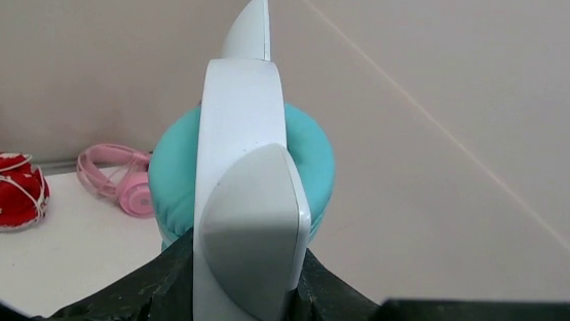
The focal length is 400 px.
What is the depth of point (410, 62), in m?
0.744
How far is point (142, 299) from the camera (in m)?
0.083
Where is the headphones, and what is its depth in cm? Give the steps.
Pixel: (11, 185)
Opposite edges: (1, 152), (1, 230)
Span in the image = 230 - 152 = 78 px
True span ~ 14.0 cm
Depth = focal length * true span / span in the image = 400 * 14.0 / 78 = 71.8 cm
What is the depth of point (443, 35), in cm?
70.5
